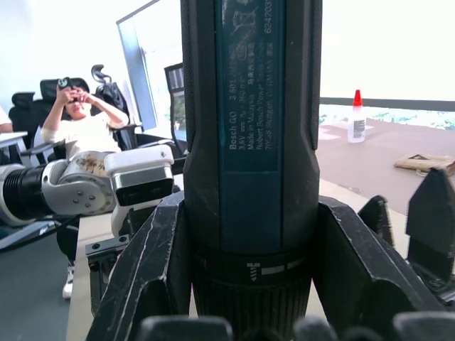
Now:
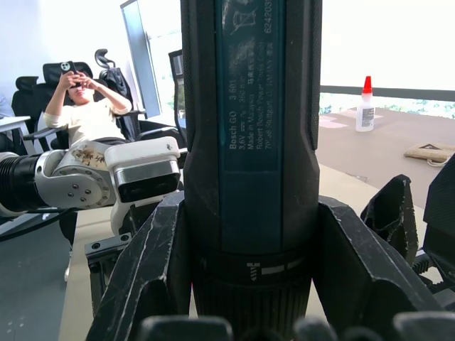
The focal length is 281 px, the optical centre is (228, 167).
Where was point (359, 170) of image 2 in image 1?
[351, 182]
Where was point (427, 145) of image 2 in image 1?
[416, 155]
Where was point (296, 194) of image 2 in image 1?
on the gripper
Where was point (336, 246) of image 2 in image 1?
on the gripper
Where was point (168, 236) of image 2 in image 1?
on the gripper
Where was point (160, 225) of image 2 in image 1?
on the gripper
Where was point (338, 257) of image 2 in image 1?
on the gripper
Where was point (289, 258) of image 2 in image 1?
on the gripper
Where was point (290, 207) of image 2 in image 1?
on the gripper
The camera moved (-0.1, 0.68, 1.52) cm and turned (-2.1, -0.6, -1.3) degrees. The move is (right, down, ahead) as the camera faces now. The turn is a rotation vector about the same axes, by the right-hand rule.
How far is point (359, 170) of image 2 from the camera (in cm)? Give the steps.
Match in image 1: (351, 182)
Lens distortion: small
Corrected for the turn = (351, 182) rotated by (2.1, 0.6, 1.3) degrees = (354, 175)
Shift in x = 354 − 359 = -5 px, too small to triangulate
Depth by eye ≈ 44.6 cm
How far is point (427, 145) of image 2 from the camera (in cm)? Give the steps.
Match in image 1: (416, 155)
Lens distortion: small
Corrected for the turn = (416, 155) rotated by (2.1, 0.6, 1.3) degrees = (421, 149)
Shift in x = 421 − 427 = -6 px, too small to triangulate
Depth by eye ≈ 48.7 cm
